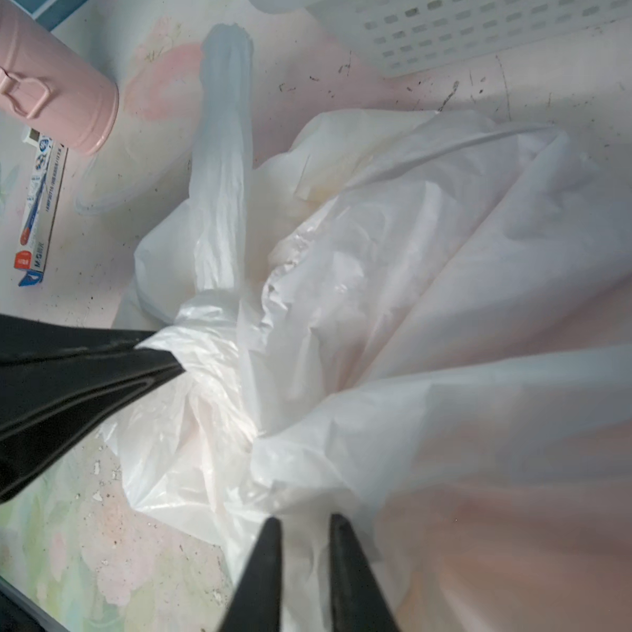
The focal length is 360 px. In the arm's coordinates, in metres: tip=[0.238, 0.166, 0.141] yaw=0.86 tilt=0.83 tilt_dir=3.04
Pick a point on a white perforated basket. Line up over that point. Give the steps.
White perforated basket: at (410, 35)
Going straight down, the gripper lands at: (304, 530)
Gap right in the picture ≈ 0.023 m
Gap up in the picture ≈ 0.208 m
Picture right, in the arm's axes = (cos(yaw), sin(yaw)) = (cos(0.86), sin(0.86)) = (0.652, 0.758)
Picture up, in the arm's axes = (-sin(yaw), cos(yaw)) = (-0.758, 0.652)
Move = gap right * picture right + gap up * picture up = 0.023 * (0.652, 0.758) + 0.208 * (-0.758, 0.652) = (-0.143, 0.153) m
Target = tip + move = (0.238, 0.166) + (-0.143, 0.153) = (0.095, 0.319) m
Distance to move = sqrt((-0.143)^2 + 0.153^2) = 0.209 m
Lined up to begin with (within 0.02 m)? 0.209 >= 0.02, so no
